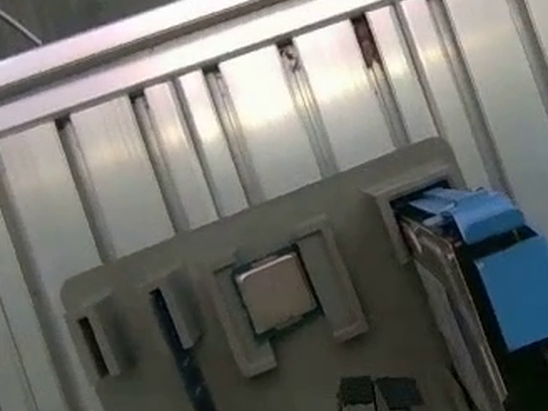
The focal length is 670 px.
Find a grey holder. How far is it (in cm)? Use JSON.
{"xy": [137, 279], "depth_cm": 32.5}
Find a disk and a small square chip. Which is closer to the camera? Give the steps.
Disk: pixel (495, 298), depth ≈ 17.7 cm
Small square chip: pixel (273, 293), depth ≈ 31.7 cm
Compare the depths: 17.7 < 31.7
Answer: disk
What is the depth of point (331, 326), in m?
0.319
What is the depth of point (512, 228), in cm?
17.6
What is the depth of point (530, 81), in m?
0.341
